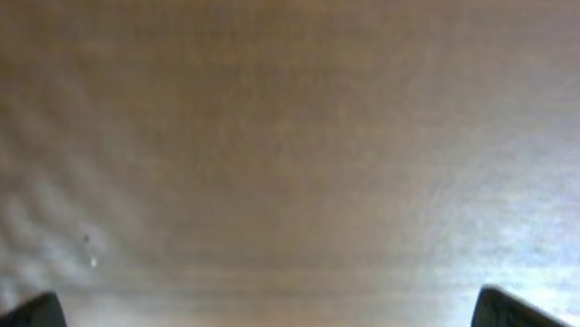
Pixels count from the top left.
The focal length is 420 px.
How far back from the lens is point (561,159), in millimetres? About 200mm
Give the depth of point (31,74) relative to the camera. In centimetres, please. About 19.0cm
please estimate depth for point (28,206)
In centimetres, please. About 21.9cm
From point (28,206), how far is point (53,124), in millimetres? About 53mm
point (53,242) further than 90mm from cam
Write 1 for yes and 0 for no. 1
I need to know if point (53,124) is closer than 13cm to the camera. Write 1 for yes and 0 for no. 0
